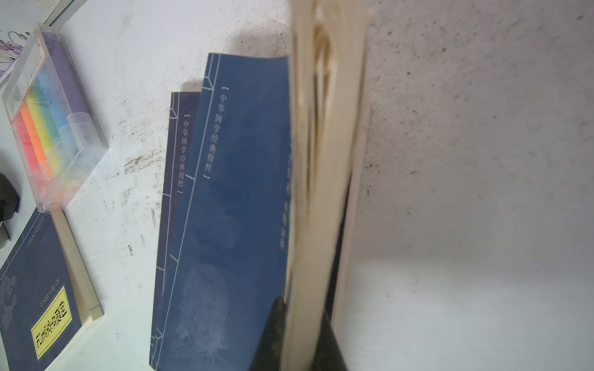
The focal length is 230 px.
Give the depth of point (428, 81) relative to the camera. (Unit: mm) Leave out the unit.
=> 103
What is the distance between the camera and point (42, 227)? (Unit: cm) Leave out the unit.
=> 22.0
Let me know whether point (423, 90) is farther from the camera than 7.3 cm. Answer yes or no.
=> yes
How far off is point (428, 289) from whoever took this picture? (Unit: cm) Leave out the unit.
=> 10.6
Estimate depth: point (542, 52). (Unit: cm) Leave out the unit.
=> 8.9
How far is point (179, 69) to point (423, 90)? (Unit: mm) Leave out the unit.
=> 154
